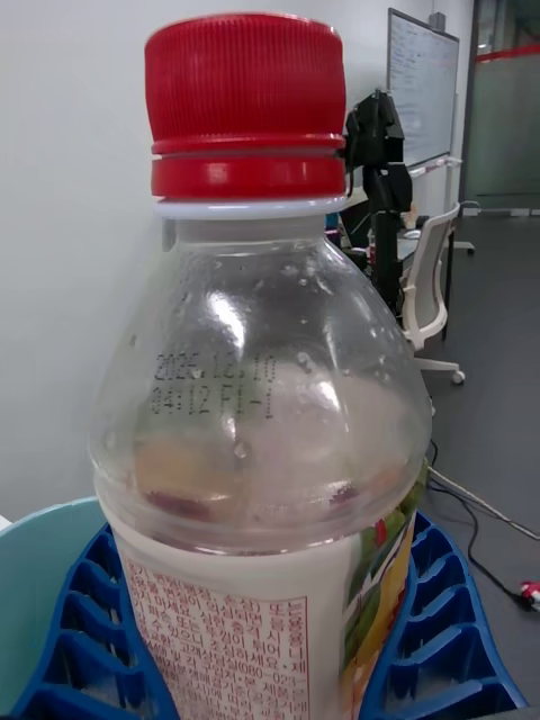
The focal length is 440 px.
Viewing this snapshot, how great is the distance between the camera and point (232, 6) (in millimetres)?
1864

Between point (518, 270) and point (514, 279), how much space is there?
0.834ft

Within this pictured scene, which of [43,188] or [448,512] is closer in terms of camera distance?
[43,188]

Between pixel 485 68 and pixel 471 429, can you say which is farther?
pixel 485 68

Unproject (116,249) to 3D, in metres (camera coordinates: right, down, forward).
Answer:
(-0.541, -0.416, 1.598)

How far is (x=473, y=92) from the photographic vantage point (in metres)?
5.326

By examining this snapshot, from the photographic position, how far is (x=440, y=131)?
361.5 cm

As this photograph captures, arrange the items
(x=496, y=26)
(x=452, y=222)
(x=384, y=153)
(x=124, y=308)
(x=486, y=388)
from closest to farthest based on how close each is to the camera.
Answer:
(x=384, y=153) → (x=124, y=308) → (x=452, y=222) → (x=486, y=388) → (x=496, y=26)

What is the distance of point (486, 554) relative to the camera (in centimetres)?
140.0

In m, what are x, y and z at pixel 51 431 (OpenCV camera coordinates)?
(-0.738, 0.233, 1.512)

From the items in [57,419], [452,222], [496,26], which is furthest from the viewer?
[496,26]

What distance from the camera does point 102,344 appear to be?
1623 millimetres

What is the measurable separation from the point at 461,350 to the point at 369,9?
7.654 ft

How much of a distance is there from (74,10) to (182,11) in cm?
49.9

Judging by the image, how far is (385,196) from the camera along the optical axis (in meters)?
0.570

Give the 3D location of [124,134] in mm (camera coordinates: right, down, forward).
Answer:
(-496, -805, 1535)

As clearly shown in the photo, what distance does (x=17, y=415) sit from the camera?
4.599ft

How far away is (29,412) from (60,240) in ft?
1.866

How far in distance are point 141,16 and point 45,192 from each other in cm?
73.7

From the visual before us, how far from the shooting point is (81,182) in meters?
1.435

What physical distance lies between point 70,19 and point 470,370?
7.543ft

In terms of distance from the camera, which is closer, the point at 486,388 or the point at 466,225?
the point at 486,388

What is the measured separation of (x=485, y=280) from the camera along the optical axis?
362.9 cm
